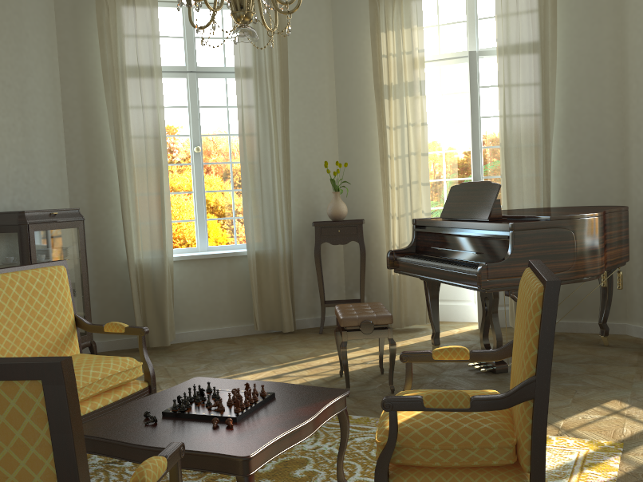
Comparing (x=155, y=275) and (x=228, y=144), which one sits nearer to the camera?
(x=155, y=275)

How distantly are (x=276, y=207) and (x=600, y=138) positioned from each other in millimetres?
3108

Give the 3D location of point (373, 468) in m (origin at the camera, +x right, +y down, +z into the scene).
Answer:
(0.27, 1.15, 3.58)

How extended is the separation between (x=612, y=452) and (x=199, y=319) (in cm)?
445

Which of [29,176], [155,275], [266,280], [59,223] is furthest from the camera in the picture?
[266,280]

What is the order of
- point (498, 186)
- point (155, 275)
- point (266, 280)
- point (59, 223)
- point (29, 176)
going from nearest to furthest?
point (498, 186), point (59, 223), point (29, 176), point (155, 275), point (266, 280)

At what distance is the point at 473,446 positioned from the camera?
241cm

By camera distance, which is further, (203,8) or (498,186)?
(203,8)

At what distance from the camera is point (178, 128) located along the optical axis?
726 centimetres

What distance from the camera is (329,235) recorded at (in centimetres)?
703

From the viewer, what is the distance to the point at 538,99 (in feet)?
20.8

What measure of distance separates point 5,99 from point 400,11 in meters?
3.67

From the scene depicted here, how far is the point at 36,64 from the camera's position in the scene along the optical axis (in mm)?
6365

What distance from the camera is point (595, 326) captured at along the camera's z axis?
253 inches

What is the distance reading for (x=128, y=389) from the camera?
152 inches

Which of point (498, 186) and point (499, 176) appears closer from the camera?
point (498, 186)

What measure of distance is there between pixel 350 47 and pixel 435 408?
5.56 meters

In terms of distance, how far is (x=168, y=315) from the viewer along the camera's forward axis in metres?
6.73

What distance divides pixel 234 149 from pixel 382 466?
5.42 m

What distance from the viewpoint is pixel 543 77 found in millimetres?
6260

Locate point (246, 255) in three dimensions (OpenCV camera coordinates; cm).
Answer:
(-76, 15, 722)

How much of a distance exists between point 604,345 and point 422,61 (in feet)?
10.2

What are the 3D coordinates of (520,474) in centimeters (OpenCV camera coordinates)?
(69, 80, 242)
